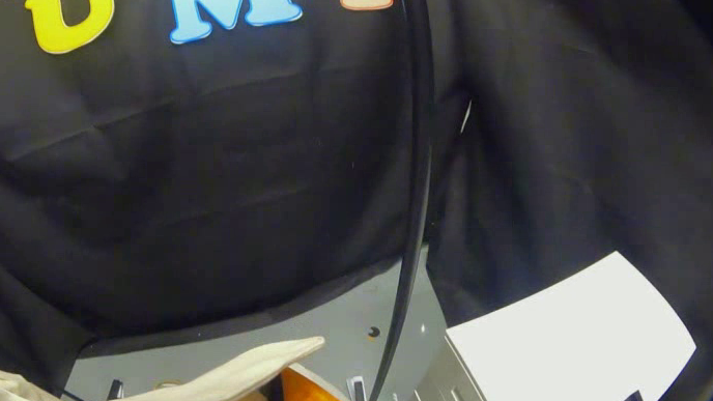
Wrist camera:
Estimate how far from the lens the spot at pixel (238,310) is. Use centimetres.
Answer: 118.1
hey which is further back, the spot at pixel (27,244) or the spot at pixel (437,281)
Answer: spot at pixel (437,281)
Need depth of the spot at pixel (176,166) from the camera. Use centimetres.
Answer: 85.0
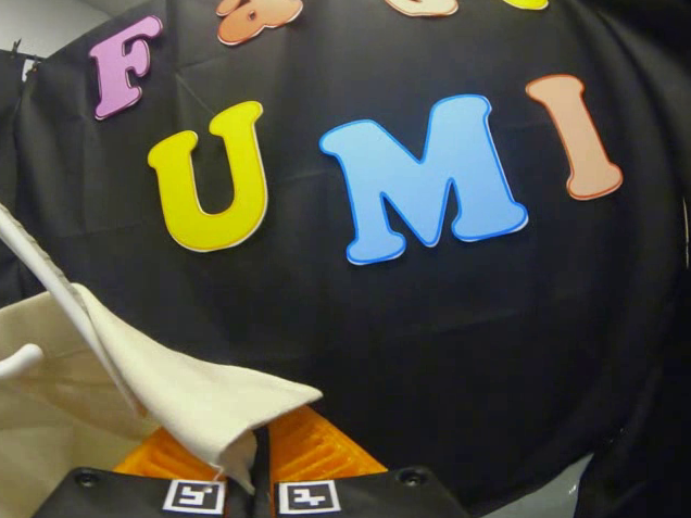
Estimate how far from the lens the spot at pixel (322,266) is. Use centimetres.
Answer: 73.1
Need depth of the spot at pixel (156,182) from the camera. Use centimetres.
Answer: 74.1
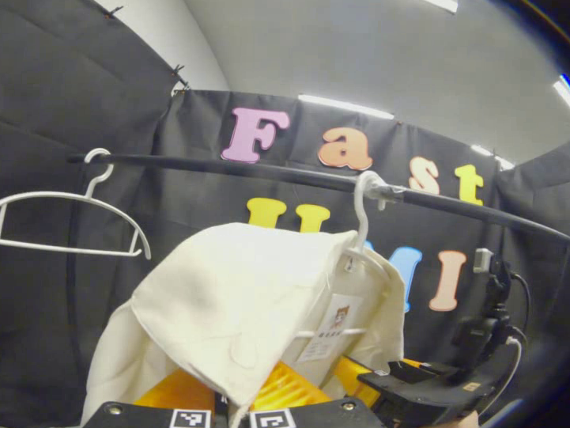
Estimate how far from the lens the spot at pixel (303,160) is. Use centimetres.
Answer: 112.2
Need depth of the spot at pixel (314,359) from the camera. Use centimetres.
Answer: 25.3
